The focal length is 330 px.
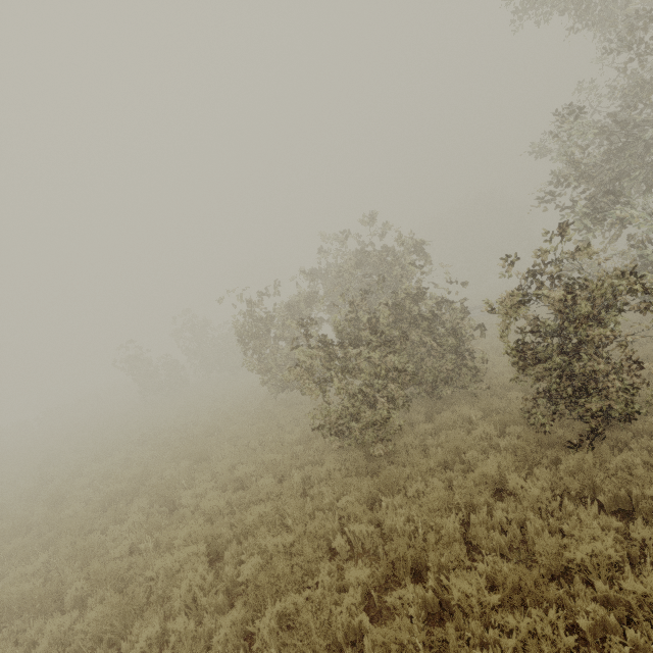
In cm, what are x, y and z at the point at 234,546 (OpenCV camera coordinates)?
(-175, 417, 620)

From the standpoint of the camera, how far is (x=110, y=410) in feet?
95.2

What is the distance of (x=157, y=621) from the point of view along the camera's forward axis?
4.94 metres

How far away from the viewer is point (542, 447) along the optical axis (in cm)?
684

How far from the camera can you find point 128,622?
5297mm

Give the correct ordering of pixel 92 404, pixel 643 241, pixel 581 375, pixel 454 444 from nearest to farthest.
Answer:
pixel 581 375
pixel 454 444
pixel 643 241
pixel 92 404

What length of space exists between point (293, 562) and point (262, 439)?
6.70 m

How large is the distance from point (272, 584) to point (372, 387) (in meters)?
4.71

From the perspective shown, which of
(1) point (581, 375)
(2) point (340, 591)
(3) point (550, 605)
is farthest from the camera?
(1) point (581, 375)

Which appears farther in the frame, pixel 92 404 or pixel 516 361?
pixel 92 404

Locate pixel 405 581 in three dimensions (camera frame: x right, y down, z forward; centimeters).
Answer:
(111, 357, 458)

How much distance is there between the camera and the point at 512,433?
25.1 feet

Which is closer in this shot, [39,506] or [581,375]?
[581,375]

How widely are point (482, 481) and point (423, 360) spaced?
15.2 ft

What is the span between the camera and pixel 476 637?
3723 mm

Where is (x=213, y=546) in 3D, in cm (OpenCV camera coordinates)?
(-232, 453, 673)

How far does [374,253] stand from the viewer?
12875 millimetres

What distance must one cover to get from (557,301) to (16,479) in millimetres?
21992

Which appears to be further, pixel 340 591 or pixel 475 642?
pixel 340 591

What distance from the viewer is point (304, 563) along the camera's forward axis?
5352 millimetres
